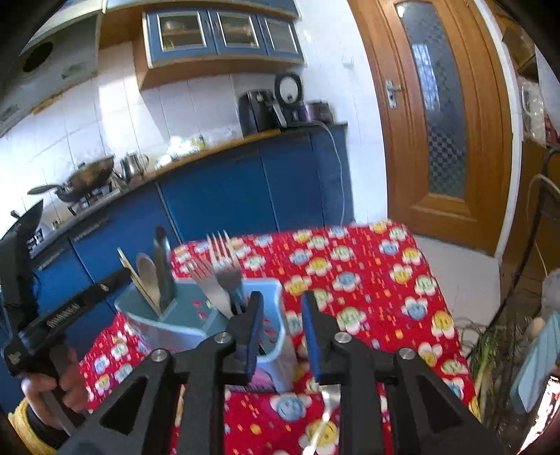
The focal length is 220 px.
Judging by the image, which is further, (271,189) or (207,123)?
(207,123)

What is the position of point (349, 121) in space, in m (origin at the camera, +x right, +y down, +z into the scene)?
(0.473, -0.831, 1.250)

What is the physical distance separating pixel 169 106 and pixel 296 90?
910mm

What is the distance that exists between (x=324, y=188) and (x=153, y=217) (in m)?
1.001

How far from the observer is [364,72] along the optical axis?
95.5 centimetres

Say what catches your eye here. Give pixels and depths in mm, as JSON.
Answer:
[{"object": "spoon", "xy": [149, 280], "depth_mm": 218}, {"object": "holder", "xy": [196, 319], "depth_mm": 233}, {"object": "dark-handled knife", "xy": [163, 266], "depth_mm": 208}, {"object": "thin metal utensil", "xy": [327, 414], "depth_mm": 150}]

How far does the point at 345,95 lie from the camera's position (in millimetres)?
1149

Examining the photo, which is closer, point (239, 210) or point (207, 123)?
point (239, 210)

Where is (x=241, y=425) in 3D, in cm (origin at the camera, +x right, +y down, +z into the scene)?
(-3.8, 17.9, 15.2)

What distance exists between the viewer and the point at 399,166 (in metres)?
1.154

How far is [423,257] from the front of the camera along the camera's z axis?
1.008 feet

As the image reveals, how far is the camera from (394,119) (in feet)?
3.297

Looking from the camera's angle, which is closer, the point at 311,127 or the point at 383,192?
the point at 311,127

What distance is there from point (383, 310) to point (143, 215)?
740 millimetres

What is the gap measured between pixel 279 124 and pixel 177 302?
1117mm

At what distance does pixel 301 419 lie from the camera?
0.498 ft

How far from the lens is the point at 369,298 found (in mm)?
265

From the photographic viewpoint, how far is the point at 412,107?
886 millimetres
